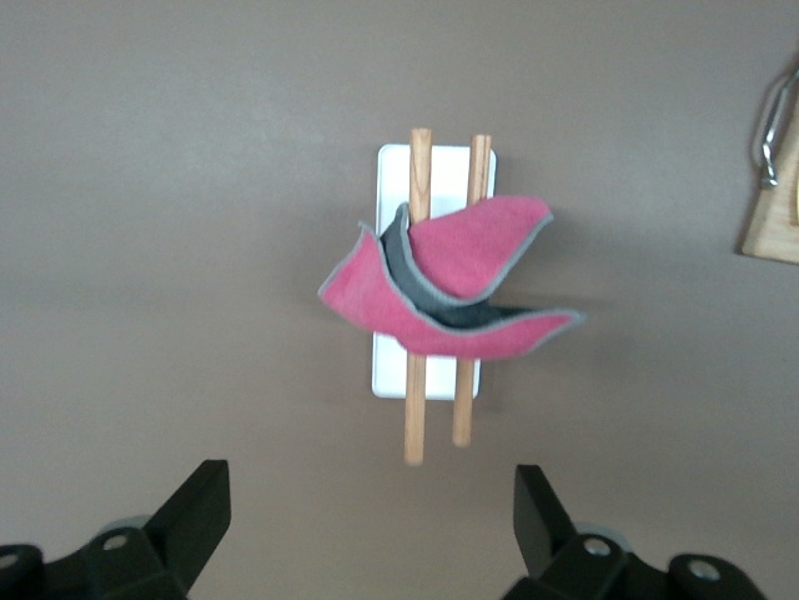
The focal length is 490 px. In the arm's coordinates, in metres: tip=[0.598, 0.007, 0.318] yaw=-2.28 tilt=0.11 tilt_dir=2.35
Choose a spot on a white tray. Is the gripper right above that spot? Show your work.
White tray: pixel (451, 159)
Spot straight below the gripper: (395, 305)
Error right in the image: about 0.052 m
Error up in the image: about 0.136 m
Image right, in the arm's axes = (cos(yaw), sin(yaw)) = (cos(-2.28), sin(-2.28)) = (-0.651, -0.759)
Image up, in the arm's axes = (-sin(yaw), cos(yaw)) = (0.759, -0.651)
Move = error right * image right + error up * image up = 0.052 * (-0.651, -0.759) + 0.136 * (0.759, -0.651) = (0.069, -0.128) m
Goal = tip + move = (0.598, 0.007) + (0.069, -0.128) = (0.667, -0.121) m
Length of the move = sqrt(0.069^2 + (-0.128)^2) = 0.145 m
Lined up (within 0.02 m)? 0.145 >= 0.02, so no
